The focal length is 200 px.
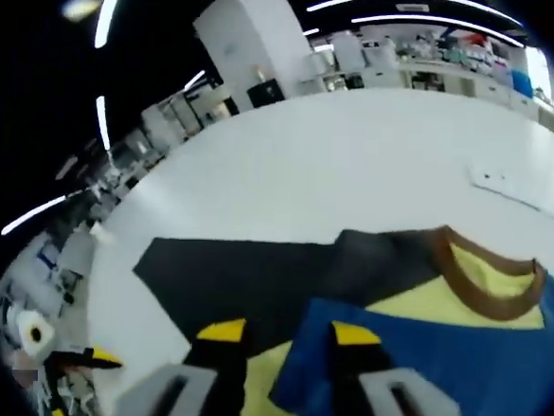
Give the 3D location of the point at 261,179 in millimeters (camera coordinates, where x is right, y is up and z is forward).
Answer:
(-26, 50, 343)

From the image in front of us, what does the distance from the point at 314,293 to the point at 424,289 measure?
90 millimetres

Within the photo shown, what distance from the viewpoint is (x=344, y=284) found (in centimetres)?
14.0

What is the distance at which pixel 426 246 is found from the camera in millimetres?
131

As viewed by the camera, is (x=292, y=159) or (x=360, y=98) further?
(x=360, y=98)

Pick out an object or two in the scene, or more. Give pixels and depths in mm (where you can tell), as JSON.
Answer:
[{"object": "thin white strip", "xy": [518, 183]}, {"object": "brown collar", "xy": [489, 288]}, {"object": "blue sleeve", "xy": [436, 375]}, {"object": "dark sleeve", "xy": [247, 271], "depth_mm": 195}]

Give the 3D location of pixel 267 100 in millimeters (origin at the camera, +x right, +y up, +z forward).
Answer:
(-125, 1304, 2162)

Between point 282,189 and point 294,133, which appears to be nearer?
point 282,189

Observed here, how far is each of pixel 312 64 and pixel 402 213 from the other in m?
2.374

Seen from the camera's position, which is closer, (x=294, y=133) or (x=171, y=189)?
(x=294, y=133)

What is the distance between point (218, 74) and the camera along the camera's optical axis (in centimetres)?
244.0

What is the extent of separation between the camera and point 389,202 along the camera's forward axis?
0.194m

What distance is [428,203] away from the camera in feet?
0.559

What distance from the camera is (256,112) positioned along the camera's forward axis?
999 millimetres

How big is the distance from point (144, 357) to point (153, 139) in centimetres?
590.6

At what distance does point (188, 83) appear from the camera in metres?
4.281

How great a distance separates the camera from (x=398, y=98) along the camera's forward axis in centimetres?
48.2

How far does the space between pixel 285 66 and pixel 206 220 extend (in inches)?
99.12
